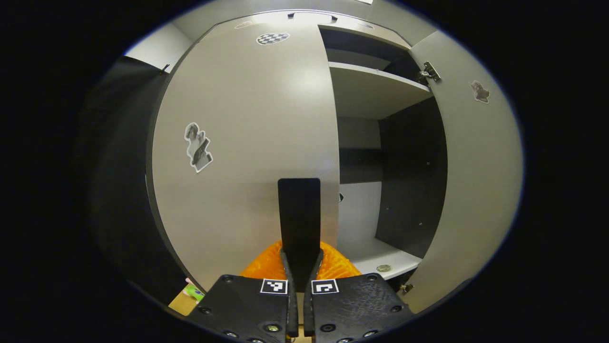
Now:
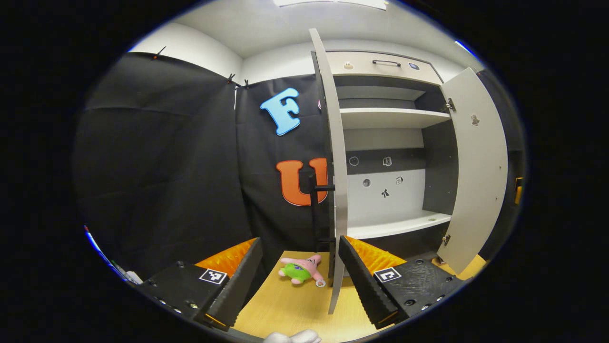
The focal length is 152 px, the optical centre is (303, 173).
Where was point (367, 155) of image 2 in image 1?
hidden
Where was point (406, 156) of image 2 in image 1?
[353, 158]
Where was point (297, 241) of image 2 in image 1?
hidden
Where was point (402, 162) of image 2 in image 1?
[346, 170]
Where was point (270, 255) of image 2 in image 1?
hidden
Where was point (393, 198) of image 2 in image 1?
hidden
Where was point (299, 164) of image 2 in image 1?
hidden
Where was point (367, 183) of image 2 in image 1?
hidden
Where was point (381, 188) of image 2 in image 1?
hidden
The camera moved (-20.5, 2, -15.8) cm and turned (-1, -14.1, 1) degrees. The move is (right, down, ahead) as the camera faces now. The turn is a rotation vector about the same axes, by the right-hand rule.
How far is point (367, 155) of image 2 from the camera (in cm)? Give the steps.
Match in image 1: hidden, so can't triangulate
Depth ~ 65.4 cm
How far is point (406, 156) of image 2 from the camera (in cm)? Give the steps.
Match in image 1: (353, 158)
Lens distortion: too large to triangulate
Depth ~ 60.0 cm
